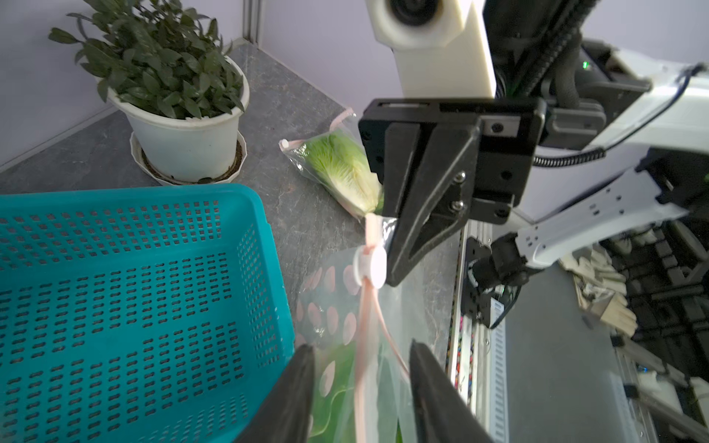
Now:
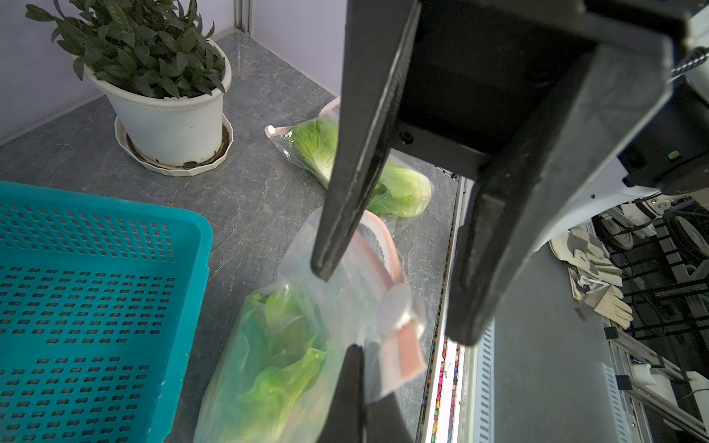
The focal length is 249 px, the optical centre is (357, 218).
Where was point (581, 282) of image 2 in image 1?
[586, 291]
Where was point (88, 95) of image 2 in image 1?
[100, 110]
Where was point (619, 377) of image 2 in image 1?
[627, 386]
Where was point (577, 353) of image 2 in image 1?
[585, 362]
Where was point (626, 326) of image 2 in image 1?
[631, 333]
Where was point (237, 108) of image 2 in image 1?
[249, 121]
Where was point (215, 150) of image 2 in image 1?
[229, 165]
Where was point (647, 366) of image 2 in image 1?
[653, 373]
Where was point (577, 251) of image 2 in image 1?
[582, 259]
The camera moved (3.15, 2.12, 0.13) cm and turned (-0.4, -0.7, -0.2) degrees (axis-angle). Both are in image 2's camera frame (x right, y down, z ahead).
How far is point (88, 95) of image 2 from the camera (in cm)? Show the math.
Match in image 1: (100, 110)
Lens distortion: small, but non-square pixels can throw off triangulation
Depth by eye ≈ 41.4 cm
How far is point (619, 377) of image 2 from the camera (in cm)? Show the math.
Match in image 1: (627, 386)
Lens distortion: small, but non-square pixels can throw off triangulation
Depth by eye ≈ 60.8 cm
